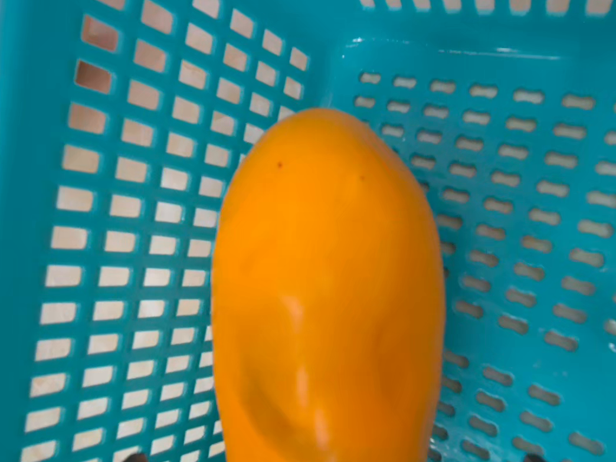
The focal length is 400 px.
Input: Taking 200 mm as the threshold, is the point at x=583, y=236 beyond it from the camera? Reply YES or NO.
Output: NO
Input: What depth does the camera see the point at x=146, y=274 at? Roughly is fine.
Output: 142 mm
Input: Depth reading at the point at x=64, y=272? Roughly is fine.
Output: 124 mm
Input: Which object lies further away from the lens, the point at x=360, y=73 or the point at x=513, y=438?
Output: the point at x=360, y=73
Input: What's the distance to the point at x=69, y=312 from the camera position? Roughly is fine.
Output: 127 mm
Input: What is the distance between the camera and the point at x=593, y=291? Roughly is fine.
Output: 115 mm
